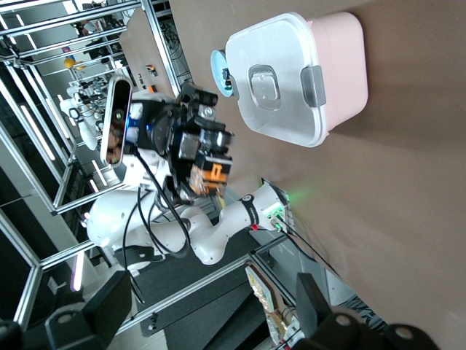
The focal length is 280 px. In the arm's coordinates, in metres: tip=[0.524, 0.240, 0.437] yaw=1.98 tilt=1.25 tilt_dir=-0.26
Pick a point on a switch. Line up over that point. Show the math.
Switch: pixel (210, 169)
Where the gripper would land: right of the picture
Gap right in the picture ≈ -0.139 m
Gap up in the picture ≈ -0.094 m
Picture right, in the arm's axes = (cos(yaw), sin(yaw)) = (cos(1.98), sin(1.98)) = (-0.398, 0.917)
Picture up, in the arm's axes = (-sin(yaw), cos(yaw)) = (-0.917, -0.398)
Move = gap right × picture right + gap up × picture up = -0.139 × (-0.398, 0.917) + (-0.094) × (-0.917, -0.398) = (0.142, -0.090) m
Target = tip + move = (0.524, 0.240) + (0.142, -0.090) = (0.666, 0.150) m
Length of the move = √(0.142² + (-0.090)²) = 0.168 m
Lined up to begin with (within 0.02 m)? 0.168 ≥ 0.02, so no
